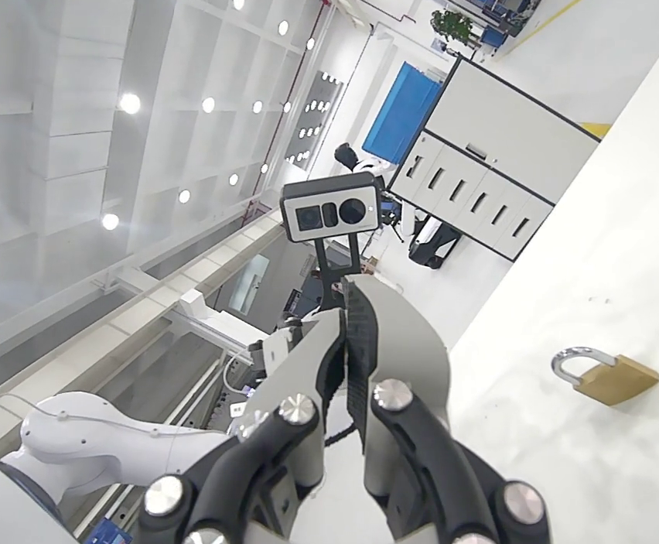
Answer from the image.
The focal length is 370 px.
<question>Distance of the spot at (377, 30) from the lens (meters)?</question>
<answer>6.309 m</answer>
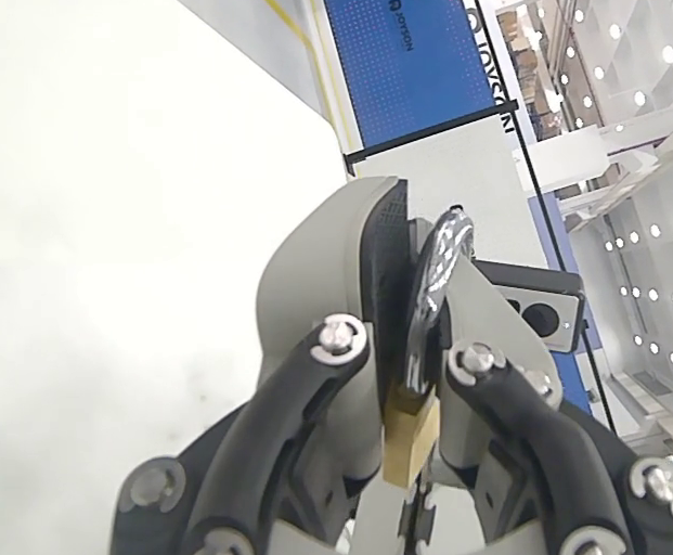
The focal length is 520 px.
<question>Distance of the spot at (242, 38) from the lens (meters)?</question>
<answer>2.357 m</answer>
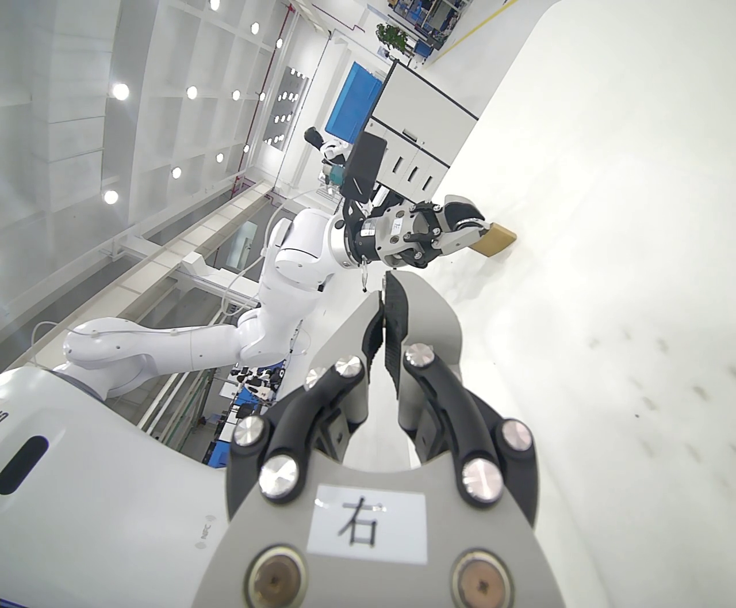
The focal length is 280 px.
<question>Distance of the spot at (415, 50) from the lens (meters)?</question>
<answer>4.825 m</answer>
